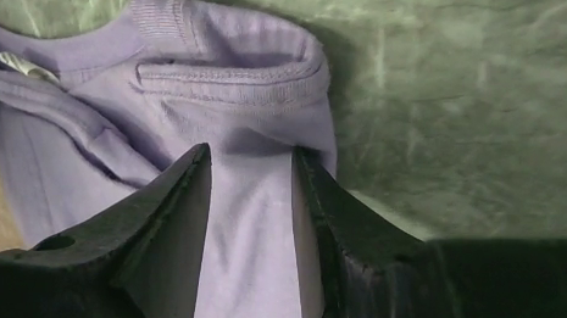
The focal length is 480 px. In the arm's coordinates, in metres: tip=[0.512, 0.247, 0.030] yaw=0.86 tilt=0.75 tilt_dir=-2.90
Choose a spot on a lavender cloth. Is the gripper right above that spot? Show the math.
Lavender cloth: at (185, 72)
Going straight down, the gripper lands at: (258, 148)
Offset right in the image ≈ -0.025 m
Offset up in the image ≈ 0.022 m
Image right, in the arm's axes = (cos(yaw), sin(yaw)) = (cos(0.86), sin(0.86)) = (0.652, 0.758)
Image up, in the arm's axes = (-sin(yaw), cos(yaw)) = (-0.758, 0.652)
Move = offset right × image right + offset up × image up = -0.025 × (0.652, 0.758) + 0.022 × (-0.758, 0.652) = (-0.033, -0.005) m
Target = tip + move = (0.512, 0.247) + (-0.033, -0.005) = (0.479, 0.242) m
Distance to move = √((-0.033)² + (-0.005)²) = 0.033 m
Lined up (within 0.02 m)? 0.033 ≥ 0.02, so no
